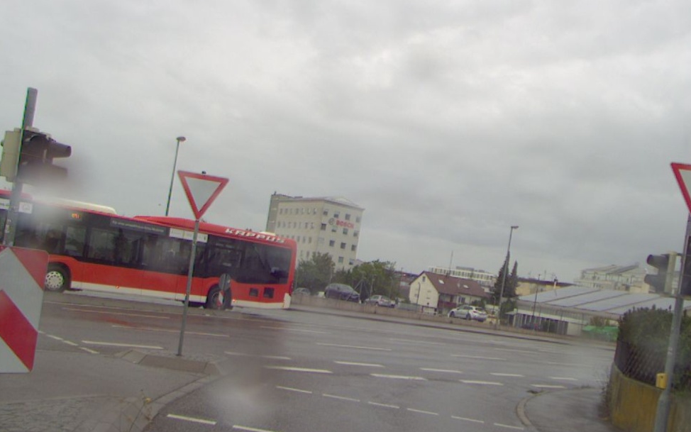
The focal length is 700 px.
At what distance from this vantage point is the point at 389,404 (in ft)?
36.8

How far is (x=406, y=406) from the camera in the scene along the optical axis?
11.1 m

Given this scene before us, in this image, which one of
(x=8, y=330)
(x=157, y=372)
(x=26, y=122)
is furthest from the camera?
(x=157, y=372)

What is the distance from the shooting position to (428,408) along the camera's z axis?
1131 centimetres

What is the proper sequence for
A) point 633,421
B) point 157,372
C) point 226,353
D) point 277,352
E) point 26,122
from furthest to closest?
point 277,352, point 226,353, point 633,421, point 157,372, point 26,122

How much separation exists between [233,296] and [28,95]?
1892cm

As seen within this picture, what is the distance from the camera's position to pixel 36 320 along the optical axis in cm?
437

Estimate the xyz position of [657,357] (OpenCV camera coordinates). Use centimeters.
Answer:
(529, 230, 1152)

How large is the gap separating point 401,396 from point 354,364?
446 centimetres

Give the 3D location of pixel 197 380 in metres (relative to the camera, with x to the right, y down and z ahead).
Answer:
(-2.09, 2.25, 9.83)

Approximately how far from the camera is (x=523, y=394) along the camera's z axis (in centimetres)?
1645

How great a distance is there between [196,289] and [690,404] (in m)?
19.4

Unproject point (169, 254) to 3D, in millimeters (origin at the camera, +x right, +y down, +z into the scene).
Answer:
(-6550, 1421, 26351)

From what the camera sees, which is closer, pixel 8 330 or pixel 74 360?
pixel 8 330

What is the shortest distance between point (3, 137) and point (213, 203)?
11.6 feet

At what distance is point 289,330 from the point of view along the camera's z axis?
77.0ft

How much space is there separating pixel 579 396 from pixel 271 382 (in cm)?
962

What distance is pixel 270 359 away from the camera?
14754mm

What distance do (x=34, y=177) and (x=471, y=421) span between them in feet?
22.9

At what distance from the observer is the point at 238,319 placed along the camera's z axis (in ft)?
80.2

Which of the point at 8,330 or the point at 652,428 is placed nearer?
the point at 8,330

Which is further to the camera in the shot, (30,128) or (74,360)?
(74,360)

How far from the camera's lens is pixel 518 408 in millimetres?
13564
